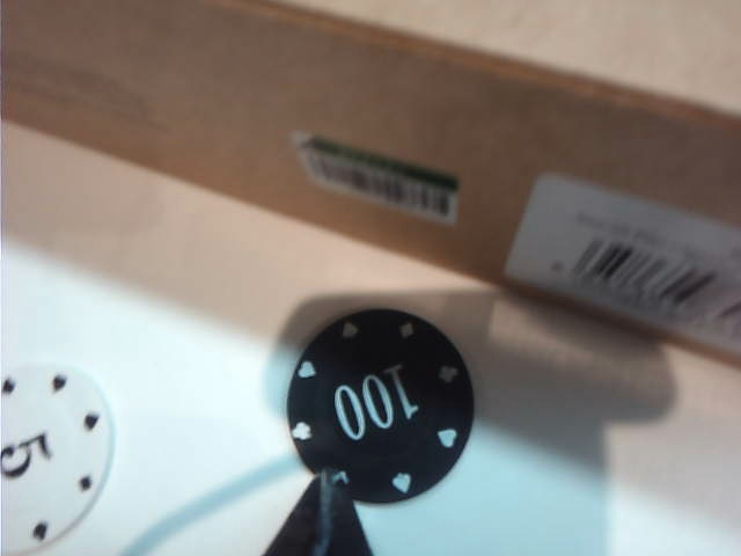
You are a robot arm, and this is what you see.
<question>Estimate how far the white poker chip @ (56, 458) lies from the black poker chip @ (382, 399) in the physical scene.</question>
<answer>7.1 centimetres</answer>
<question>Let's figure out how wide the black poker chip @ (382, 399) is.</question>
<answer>3.8 centimetres</answer>
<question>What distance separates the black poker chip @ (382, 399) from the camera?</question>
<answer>10.8 centimetres</answer>
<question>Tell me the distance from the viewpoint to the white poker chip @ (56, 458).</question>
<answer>11.2 centimetres</answer>
